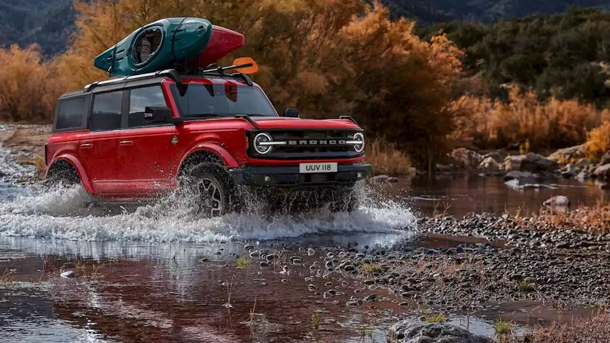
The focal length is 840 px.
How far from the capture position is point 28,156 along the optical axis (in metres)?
22.6

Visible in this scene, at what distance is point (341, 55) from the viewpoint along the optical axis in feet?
98.8

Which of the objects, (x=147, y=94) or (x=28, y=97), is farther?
(x=28, y=97)

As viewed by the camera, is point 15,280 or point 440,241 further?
point 440,241

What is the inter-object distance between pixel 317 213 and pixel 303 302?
5345 millimetres

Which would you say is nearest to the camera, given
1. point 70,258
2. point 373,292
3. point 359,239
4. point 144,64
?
point 373,292

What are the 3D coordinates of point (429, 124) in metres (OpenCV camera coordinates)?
(4.88, -1.84, 32.85)

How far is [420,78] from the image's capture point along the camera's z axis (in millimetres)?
32555

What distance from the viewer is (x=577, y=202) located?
60.0 ft

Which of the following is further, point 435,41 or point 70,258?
point 435,41

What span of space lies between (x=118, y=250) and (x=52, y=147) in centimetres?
493

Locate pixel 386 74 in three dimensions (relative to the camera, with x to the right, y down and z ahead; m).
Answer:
(3.15, -3.75, 32.45)

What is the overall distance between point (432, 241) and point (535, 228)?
247 centimetres

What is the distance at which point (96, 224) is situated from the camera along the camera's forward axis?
36.6 ft

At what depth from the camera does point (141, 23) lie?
77.2 ft

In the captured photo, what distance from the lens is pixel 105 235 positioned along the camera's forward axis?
10.6 meters

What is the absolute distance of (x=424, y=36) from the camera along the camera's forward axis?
254ft

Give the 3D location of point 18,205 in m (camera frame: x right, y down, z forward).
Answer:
(-4.62, 0.56, 13.39)

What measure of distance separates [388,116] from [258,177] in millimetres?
22717

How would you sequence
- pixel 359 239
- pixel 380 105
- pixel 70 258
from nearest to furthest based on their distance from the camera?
pixel 70 258, pixel 359 239, pixel 380 105

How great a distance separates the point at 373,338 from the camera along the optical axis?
17.6ft

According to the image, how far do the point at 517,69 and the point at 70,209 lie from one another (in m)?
59.0

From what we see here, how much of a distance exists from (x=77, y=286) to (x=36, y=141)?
1857 centimetres
